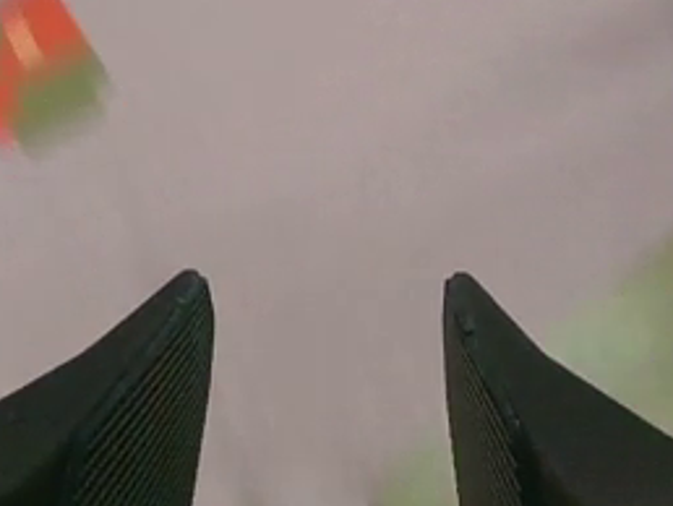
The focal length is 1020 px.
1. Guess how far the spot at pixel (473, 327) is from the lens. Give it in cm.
~12.0 cm.
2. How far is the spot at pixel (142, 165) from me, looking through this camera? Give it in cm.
~33.2 cm.
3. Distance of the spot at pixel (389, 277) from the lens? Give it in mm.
~356 mm.
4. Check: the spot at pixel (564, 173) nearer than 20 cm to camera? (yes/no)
No.
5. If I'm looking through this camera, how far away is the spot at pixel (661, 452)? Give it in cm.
~8.3 cm.
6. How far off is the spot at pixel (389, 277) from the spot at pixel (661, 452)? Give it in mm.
~273 mm.
